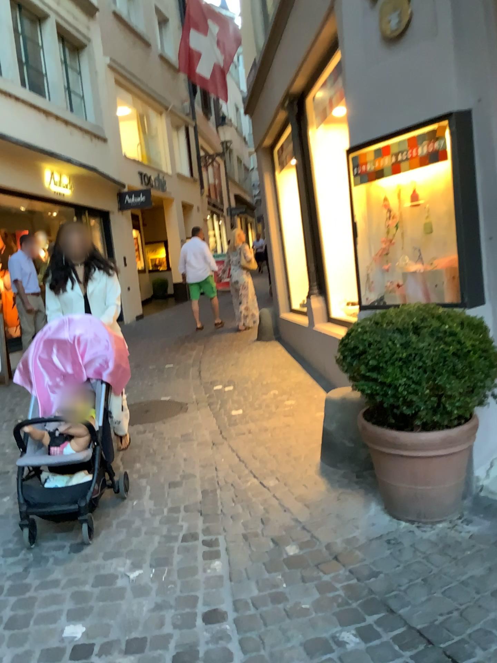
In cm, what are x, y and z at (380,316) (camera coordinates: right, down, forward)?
(66, -4, 271)

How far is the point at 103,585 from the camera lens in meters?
2.34

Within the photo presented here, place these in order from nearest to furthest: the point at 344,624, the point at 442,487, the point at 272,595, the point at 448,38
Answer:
the point at 344,624
the point at 272,595
the point at 442,487
the point at 448,38

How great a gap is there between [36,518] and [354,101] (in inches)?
115

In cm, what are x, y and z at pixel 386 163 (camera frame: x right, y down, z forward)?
(77, -90, 307)

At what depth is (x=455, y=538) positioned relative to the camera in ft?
7.96

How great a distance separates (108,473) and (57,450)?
12.4 inches

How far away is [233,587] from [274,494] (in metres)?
0.87

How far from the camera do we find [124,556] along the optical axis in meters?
2.55

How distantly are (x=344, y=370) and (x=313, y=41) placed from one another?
282cm

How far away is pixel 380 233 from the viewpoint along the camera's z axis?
132 inches

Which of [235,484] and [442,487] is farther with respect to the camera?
[235,484]

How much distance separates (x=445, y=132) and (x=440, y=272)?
0.72 metres

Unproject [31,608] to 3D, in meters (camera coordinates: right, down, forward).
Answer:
(-0.87, 1.14, 2.21)

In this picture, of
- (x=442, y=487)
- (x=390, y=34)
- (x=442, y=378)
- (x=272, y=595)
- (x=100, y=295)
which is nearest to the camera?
(x=272, y=595)

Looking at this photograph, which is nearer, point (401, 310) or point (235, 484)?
point (401, 310)

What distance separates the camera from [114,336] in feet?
10.8

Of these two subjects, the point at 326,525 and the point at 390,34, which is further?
the point at 390,34

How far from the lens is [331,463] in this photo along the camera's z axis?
3320 millimetres

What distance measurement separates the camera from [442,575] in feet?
7.18

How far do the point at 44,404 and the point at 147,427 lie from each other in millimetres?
1560

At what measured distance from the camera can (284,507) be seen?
2906mm

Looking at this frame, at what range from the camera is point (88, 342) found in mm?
3150
